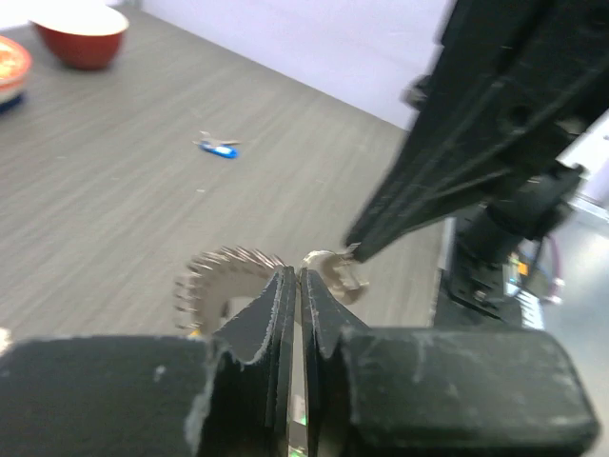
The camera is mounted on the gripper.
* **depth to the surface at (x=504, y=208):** 15.7 in.
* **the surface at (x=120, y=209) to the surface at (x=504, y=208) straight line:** 15.8 in.
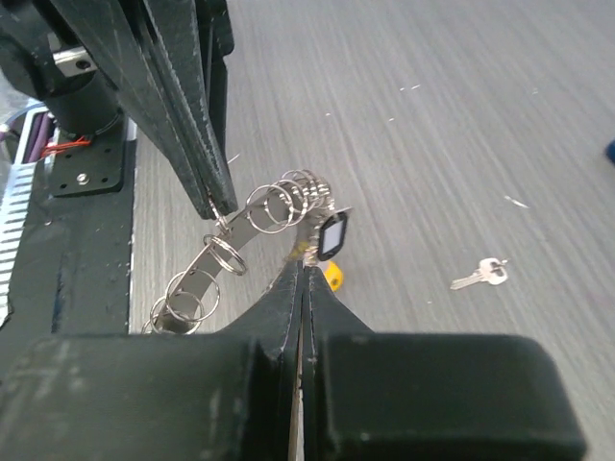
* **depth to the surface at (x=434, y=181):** 15.0 in.
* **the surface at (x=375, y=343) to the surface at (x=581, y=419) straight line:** 13.0 in.
